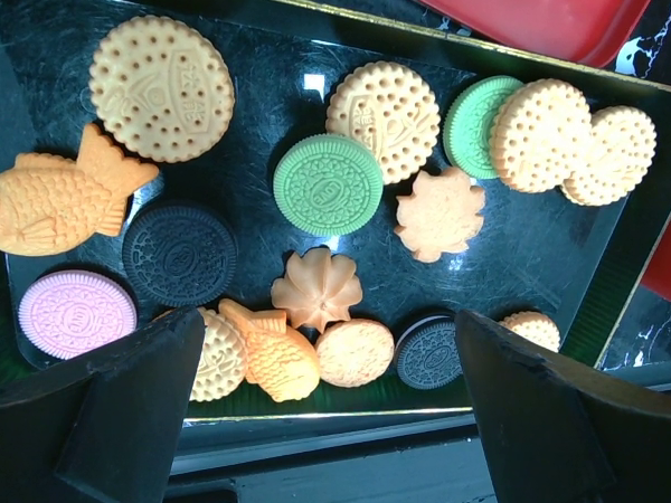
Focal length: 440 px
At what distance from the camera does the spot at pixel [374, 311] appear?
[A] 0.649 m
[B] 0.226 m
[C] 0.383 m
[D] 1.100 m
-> [B]
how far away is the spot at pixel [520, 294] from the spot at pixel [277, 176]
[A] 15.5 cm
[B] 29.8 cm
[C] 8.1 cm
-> [A]
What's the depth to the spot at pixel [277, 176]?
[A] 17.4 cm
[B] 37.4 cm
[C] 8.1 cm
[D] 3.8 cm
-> [A]
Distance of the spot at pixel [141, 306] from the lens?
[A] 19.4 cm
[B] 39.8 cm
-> [A]
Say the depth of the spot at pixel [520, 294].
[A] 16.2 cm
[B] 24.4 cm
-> [B]
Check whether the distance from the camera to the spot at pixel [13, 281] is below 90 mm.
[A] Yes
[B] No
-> [B]
